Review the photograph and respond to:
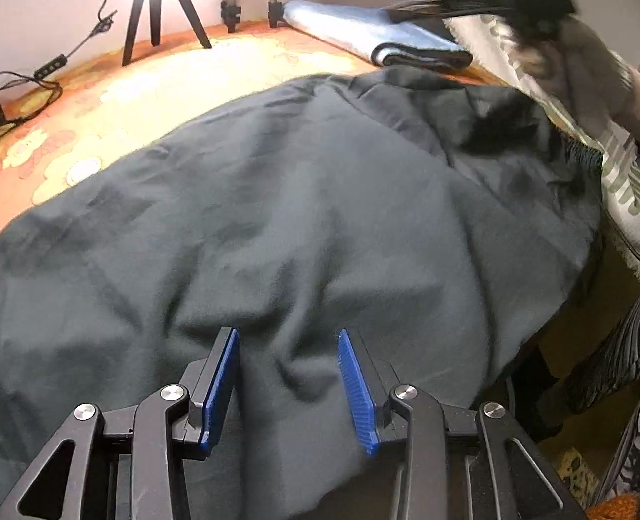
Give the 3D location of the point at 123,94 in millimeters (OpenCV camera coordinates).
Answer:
(-211, -184, 245)

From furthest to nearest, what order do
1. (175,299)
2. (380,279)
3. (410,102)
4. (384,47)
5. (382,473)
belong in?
1. (384,47)
2. (410,102)
3. (380,279)
4. (175,299)
5. (382,473)

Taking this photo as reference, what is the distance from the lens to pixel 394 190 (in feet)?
0.575

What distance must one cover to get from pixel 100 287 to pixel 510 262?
222mm

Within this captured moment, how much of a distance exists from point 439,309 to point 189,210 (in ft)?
0.448

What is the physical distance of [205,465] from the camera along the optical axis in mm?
89

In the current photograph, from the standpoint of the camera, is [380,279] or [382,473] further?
[380,279]

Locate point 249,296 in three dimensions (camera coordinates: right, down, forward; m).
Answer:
(-0.030, 0.016, 0.128)

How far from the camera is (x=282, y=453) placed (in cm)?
9.9

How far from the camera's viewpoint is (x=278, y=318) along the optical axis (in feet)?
0.417

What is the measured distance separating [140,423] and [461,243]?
6.43 inches

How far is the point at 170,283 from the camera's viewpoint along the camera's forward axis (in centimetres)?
12.4

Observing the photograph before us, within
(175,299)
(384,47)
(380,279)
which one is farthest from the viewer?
(384,47)

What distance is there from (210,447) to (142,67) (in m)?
0.424

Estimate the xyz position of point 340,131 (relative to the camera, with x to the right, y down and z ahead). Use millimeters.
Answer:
(16, -92, 204)

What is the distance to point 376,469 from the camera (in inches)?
3.74

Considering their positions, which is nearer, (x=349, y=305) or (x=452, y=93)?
(x=349, y=305)

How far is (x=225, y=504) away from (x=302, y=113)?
0.804ft

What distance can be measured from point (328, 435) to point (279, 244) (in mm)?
90

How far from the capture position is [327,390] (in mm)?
113

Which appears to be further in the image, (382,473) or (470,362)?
(470,362)

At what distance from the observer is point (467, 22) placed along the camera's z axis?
0.512 meters

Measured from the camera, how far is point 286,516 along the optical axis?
0.083 m
